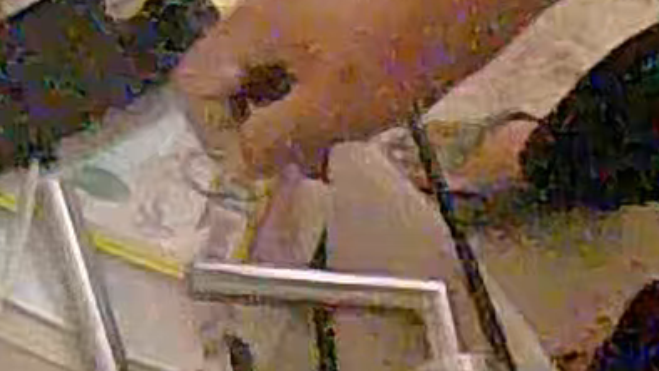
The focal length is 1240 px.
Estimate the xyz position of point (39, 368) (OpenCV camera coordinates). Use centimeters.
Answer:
(-13.0, 8.3, 55.2)

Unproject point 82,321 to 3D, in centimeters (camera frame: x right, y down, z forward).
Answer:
(-11.2, 6.2, 55.8)

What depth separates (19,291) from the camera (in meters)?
0.56

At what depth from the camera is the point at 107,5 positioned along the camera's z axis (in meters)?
0.54

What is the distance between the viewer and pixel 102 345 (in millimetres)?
554

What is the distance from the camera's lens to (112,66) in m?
0.55

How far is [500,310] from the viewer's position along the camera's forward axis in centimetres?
59.7

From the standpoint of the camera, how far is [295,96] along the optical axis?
47.8 centimetres

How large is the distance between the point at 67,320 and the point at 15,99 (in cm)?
10.3

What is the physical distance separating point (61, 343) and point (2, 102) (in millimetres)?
112

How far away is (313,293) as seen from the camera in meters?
0.55

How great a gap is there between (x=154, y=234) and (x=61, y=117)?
7.0 centimetres

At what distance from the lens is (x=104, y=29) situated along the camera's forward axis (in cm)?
54.1

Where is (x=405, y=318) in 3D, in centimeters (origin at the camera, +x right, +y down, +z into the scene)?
(3.3, 5.9, 55.8)

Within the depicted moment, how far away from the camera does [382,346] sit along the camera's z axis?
1.785 feet
